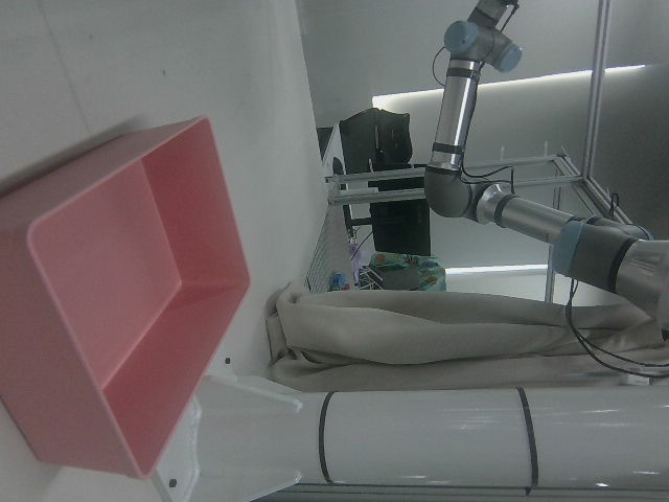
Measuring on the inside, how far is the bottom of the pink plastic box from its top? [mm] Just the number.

99

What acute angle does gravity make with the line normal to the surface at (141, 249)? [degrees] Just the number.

1

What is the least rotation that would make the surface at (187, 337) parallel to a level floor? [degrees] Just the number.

89

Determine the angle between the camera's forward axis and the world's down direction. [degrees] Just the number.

80

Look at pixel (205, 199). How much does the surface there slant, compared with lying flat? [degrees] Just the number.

90

